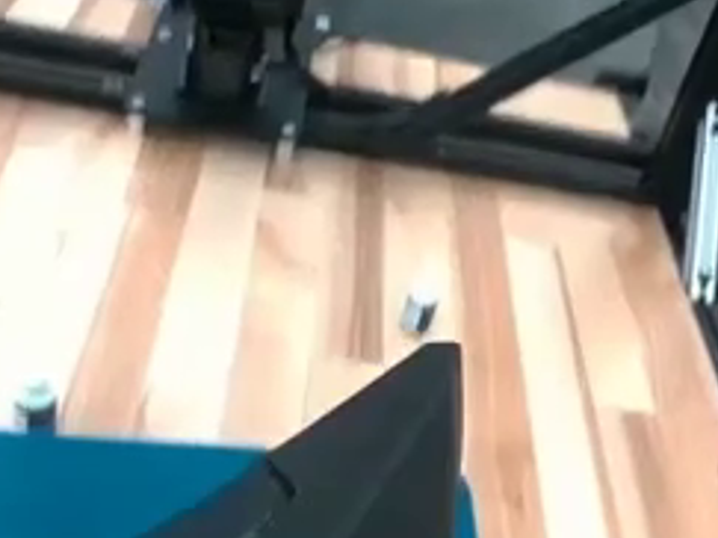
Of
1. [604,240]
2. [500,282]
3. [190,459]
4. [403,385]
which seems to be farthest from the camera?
[604,240]

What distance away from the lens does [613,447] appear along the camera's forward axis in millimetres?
572

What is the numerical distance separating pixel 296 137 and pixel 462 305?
19.7cm

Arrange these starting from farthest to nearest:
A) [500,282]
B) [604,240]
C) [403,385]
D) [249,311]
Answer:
[604,240]
[500,282]
[249,311]
[403,385]

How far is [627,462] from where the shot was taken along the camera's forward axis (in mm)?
566

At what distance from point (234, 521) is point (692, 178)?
29.07 inches

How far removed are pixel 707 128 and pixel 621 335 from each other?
18.5 cm

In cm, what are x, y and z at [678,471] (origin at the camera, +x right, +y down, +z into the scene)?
(19.5, 12.4, 56.6)

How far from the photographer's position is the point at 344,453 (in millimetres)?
79

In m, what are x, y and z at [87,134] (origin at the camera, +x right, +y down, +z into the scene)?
(-0.188, -0.096, 0.718)

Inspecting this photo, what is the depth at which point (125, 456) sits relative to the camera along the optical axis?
442mm

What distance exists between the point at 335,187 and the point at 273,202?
0.168ft

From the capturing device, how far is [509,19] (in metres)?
2.65

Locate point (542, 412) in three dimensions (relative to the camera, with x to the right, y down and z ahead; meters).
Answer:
(0.114, 0.088, 0.584)

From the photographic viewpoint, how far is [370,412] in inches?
3.44

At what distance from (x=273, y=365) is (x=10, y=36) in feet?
1.18

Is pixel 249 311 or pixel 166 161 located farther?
pixel 166 161

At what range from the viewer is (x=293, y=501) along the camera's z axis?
7.1 cm

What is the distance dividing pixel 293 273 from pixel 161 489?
217 mm

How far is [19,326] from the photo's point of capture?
57.1 cm

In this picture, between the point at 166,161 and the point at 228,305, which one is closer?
the point at 228,305

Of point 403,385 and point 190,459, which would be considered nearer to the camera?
point 403,385

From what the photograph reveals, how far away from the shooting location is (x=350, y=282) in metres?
0.65
